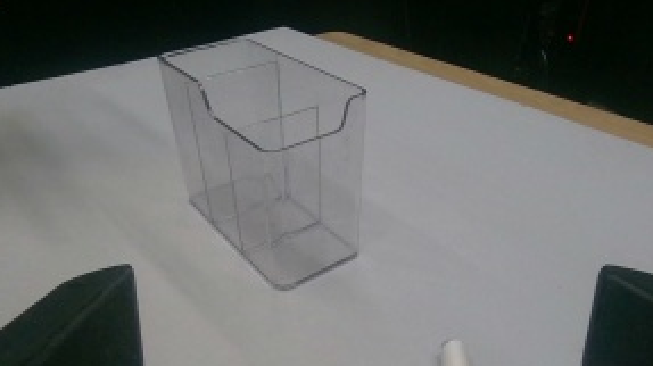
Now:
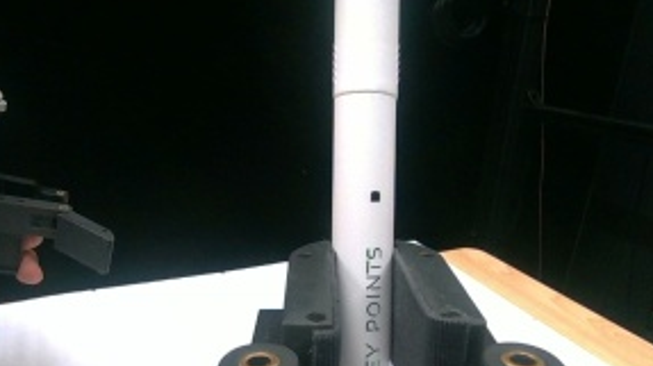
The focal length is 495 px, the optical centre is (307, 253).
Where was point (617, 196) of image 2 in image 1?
[471, 0]
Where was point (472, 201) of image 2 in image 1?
[346, 22]
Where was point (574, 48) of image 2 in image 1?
out of view
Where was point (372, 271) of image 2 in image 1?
moved
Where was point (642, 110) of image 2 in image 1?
out of view
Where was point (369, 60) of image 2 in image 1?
out of view
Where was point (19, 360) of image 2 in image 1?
out of view
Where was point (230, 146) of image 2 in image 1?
out of view
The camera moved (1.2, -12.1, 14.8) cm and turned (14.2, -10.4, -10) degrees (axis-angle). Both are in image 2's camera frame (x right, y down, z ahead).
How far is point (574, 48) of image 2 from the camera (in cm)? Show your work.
Same point in image 1: out of view, so can't triangulate
Depth by eye ≈ 129.4 cm
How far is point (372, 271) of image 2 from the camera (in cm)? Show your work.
Same point in image 1: it moved, so can't triangulate
Depth by eye ≈ 8.7 cm
